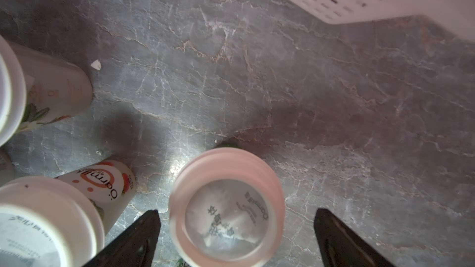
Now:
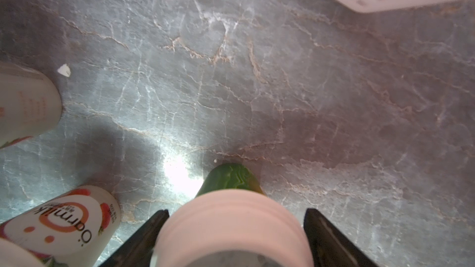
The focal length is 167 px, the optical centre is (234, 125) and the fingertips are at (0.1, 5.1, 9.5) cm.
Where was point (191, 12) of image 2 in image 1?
[198, 21]
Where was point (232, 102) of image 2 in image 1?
[230, 93]
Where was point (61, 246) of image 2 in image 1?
[98, 195]
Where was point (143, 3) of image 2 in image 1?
[161, 13]
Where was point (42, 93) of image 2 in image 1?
[80, 82]
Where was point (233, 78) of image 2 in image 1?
[231, 74]
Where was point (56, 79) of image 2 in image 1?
[89, 71]
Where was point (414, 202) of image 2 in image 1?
[380, 180]
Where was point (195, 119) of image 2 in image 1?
[199, 106]
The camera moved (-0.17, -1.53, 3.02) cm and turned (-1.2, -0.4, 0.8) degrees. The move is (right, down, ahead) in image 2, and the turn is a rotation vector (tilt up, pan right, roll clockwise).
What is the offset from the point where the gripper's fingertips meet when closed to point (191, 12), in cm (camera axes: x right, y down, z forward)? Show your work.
Same point in image 1: (198, 21)
Lens distortion: small
Corrected for the turn = (198, 21) rotated by (1.2, 0.4, -0.8) degrees = (197, 17)
Shift in x = 197 - 191 = 6 px, too small to triangulate
Estimated depth ≈ 11.7 cm
Right of the camera ≈ -3.1 cm
Down from the camera ≈ -7.4 cm
Offset = (right, down, depth) - fingertips = (-3.1, -7.4, 11.7) - (0.1, 5.1, 9.5) = (-3.2, -12.5, 2.2) cm
Would closing now pinch that exact spot? no
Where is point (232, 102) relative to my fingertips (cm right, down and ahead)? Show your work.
Same point in image 1: (230, 93)
Lens distortion: small, but non-square pixels can throw off triangulation
Estimated depth ≈ 12.8 cm
Right of the camera ≈ -0.2 cm
Down from the camera ≈ -1.6 cm
Offset = (right, down, depth) - fingertips = (-0.2, -1.6, 12.8) - (0.1, 5.1, 9.5) = (-0.3, -6.7, 3.3) cm
Would closing now pinch that exact spot? no
